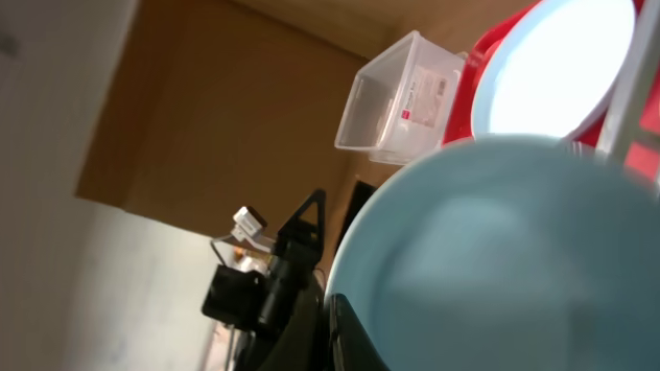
For this image, determine the depth of the surface at 15,118. A rough figure will do.
205 cm

i need the depth for the surface at 207,263
A rough figure will do.
229 cm

Now find how far the surface at 346,60 is from the surface at 373,172. A rough figure will do.
45 cm

What distance is the surface at 267,35 from the camera at? A rough figure will do.
101 cm

Which is at a greater distance from the camera, the surface at 373,172 or the surface at 457,299?
the surface at 373,172

